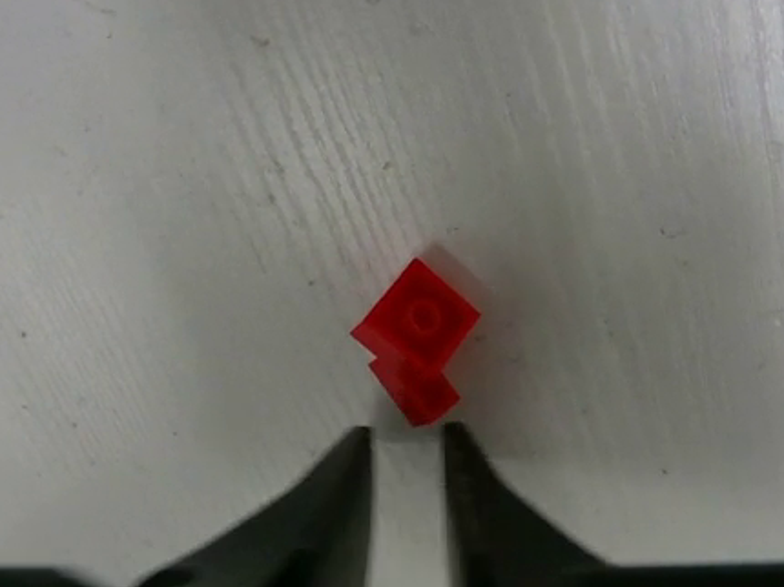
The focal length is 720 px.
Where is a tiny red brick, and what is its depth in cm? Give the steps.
Location: (420, 321)
Opposite edges: (386, 362), (449, 288)
Size in pixels = sqrt((449 - 386)^2 + (362 - 288)^2) = 97 px
True size ≈ 1.8 cm
Distance from the camera = focal length * true size / size in pixels = 720 * 1.8 / 97 = 13.4 cm
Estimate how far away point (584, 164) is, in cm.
12.1
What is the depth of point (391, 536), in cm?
17.0
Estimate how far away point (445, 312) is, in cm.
13.5
